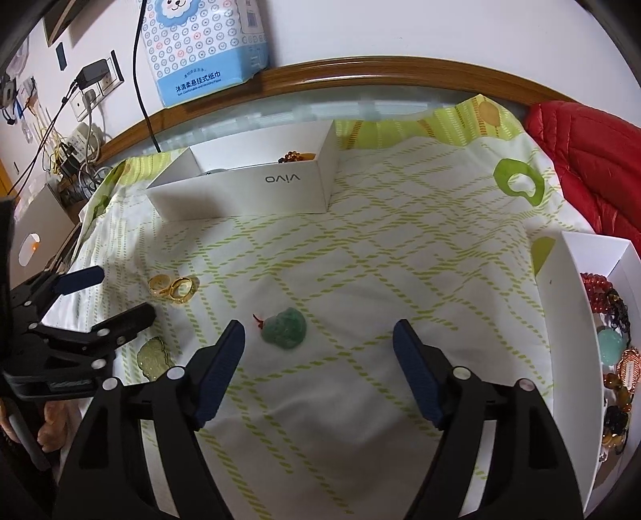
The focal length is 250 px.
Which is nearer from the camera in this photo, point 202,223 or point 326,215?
point 326,215

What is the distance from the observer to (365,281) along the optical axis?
0.466ft

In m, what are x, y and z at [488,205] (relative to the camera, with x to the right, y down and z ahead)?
(0.140, -0.046, 0.164)

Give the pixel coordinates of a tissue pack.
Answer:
(200, 52)

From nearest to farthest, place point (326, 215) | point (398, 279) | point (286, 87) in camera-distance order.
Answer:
point (398, 279), point (326, 215), point (286, 87)

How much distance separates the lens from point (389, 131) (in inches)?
10.09

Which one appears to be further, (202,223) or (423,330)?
(202,223)

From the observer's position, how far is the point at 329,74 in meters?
0.238

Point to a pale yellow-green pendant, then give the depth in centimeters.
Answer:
(154, 356), 12.9 centimeters

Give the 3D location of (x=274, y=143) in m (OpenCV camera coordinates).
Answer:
(-0.047, -0.128, 0.240)

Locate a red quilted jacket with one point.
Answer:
(593,160)

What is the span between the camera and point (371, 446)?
0.084 metres

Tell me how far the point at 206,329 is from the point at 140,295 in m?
0.087

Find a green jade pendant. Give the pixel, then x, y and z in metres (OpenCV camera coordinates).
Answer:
(285, 330), at (-0.018, 0.038, 0.132)

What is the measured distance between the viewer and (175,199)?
20.2cm

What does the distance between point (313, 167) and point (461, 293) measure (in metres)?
0.125

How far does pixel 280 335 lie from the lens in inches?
5.12

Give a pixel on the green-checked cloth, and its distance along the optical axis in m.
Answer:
(361, 260), 0.152 m

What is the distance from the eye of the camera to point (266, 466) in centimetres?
8.5

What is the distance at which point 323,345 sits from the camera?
0.402 ft

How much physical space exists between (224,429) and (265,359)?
4.6cm

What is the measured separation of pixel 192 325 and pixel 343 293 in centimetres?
9.9

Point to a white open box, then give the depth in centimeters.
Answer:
(257, 188), 18.0 centimeters
